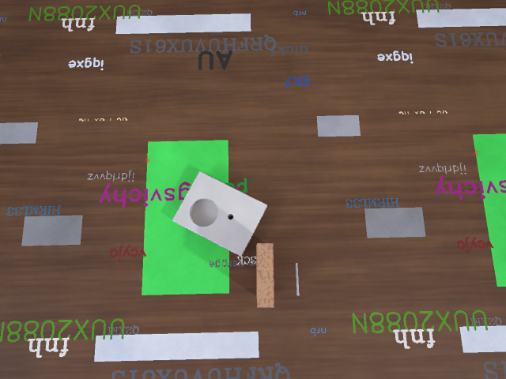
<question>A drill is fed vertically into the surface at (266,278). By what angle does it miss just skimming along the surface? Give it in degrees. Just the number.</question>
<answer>90</answer>
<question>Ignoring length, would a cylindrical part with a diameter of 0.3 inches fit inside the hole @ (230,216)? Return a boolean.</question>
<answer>False</answer>
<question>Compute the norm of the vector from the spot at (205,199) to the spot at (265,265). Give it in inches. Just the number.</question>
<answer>4.1</answer>
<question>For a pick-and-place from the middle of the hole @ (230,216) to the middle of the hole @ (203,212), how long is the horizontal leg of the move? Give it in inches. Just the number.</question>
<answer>1.0</answer>
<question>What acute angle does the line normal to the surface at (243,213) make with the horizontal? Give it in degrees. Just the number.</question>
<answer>90</answer>
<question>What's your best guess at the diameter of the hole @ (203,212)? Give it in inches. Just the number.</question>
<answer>1.1</answer>
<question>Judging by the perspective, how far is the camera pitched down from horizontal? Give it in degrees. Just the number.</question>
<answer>78</answer>
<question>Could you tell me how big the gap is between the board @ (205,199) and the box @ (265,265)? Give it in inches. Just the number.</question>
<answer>0.3</answer>
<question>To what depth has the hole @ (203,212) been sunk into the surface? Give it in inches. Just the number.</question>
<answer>0.4</answer>
